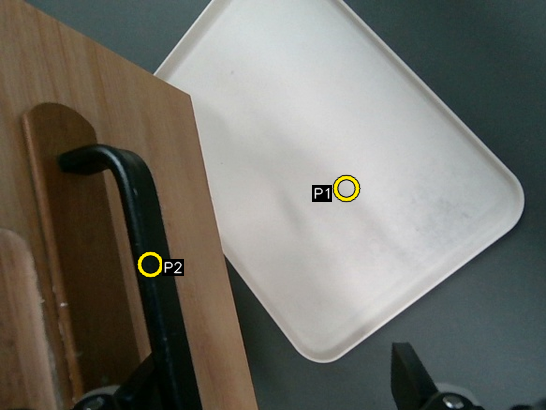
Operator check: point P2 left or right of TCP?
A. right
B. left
B
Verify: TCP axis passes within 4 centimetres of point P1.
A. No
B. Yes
A
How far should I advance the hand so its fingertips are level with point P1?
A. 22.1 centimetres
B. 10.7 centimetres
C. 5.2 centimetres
A
